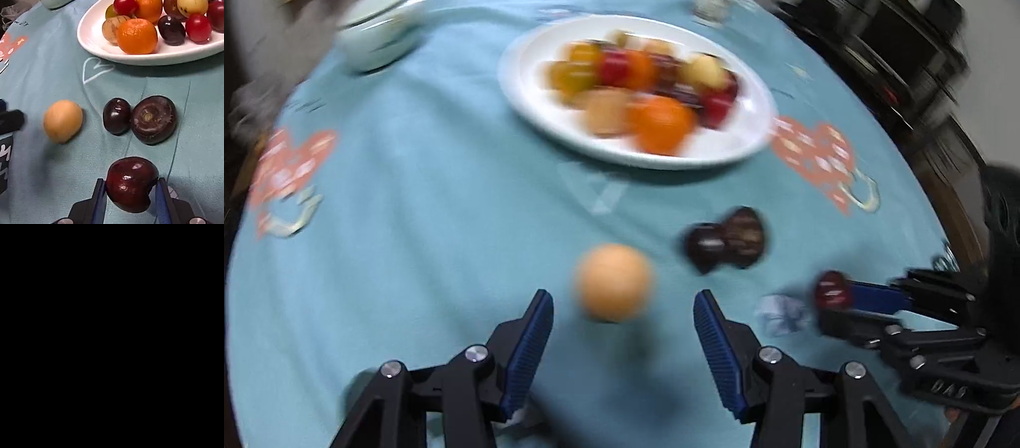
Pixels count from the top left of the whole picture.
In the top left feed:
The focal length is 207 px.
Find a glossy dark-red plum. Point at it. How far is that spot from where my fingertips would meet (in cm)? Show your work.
Where the fingertips would meet: at (134, 189), depth ≈ 12.9 cm
Glossy dark-red plum: at (132, 184), depth ≈ 10.8 cm
Forward = object depth - fingertip depth = 10.8 - 12.9 = -2.1 cm
Right of the fingertips ≈ -0.1 cm
Down from the fingertips ≈ -0.9 cm
Distance = √(forward² + right² + down²) = √((-2.1)² + (-0.1)² + (-0.9)²) = 2.3 cm
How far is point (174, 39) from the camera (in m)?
0.213
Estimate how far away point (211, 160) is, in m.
0.159
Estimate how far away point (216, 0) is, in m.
0.190
